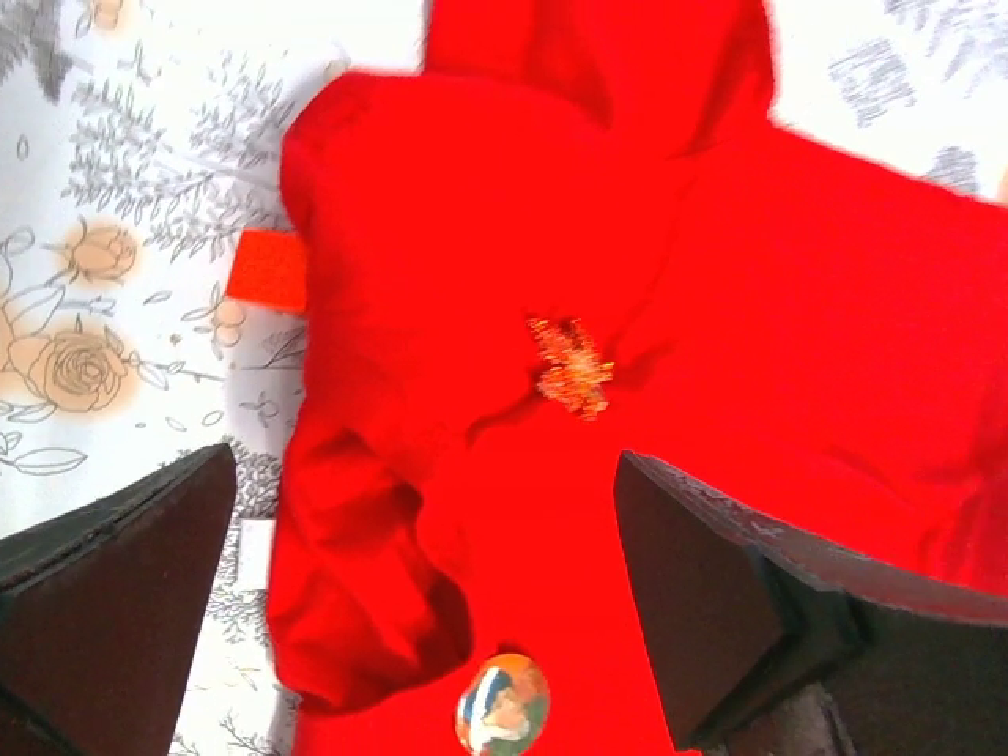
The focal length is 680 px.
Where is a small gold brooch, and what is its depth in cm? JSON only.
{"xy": [575, 374], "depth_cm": 26.9}
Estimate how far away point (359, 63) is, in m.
0.254
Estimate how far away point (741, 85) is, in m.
0.315
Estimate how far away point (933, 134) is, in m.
0.384
